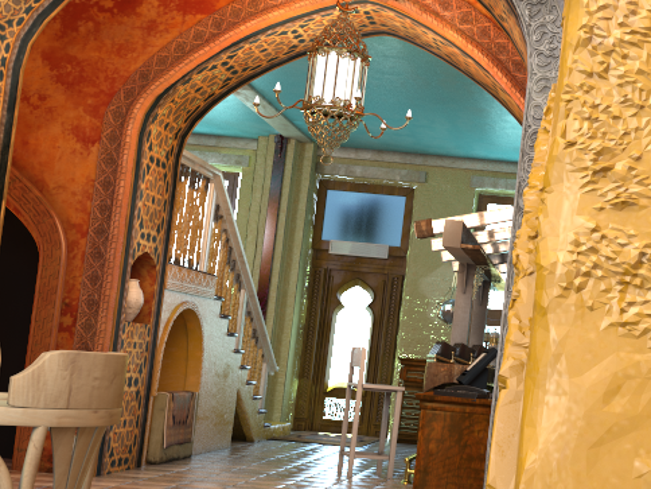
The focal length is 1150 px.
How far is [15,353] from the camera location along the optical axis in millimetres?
11600

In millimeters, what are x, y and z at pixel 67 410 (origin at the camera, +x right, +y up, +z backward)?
(-695, -470, -3446)

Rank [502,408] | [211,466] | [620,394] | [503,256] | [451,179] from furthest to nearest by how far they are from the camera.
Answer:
[451,179]
[503,256]
[211,466]
[502,408]
[620,394]

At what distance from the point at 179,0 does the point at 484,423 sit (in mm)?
5615

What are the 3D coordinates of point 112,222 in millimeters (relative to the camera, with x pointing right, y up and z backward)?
(-1780, 171, -10600)

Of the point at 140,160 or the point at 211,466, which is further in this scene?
the point at 211,466

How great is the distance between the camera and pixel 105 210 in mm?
10690

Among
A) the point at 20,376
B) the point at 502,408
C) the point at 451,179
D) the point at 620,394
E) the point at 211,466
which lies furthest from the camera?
the point at 451,179

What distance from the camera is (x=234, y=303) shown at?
1430cm

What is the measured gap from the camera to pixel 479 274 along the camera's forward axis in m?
13.7

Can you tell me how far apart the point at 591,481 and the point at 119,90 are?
1020 centimetres

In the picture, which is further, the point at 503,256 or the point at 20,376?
the point at 503,256

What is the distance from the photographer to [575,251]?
948 mm

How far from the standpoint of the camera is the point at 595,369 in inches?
36.8

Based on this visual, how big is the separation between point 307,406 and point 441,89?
6.42 m

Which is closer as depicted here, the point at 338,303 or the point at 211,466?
the point at 211,466

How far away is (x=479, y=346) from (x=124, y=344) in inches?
131

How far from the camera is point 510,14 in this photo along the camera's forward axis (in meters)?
7.21

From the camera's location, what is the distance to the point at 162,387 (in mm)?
13042

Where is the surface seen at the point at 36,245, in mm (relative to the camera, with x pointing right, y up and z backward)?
(-2623, -33, -11678)

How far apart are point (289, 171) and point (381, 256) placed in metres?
1.89

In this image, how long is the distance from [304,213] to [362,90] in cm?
872

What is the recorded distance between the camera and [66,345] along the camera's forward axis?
10645 mm
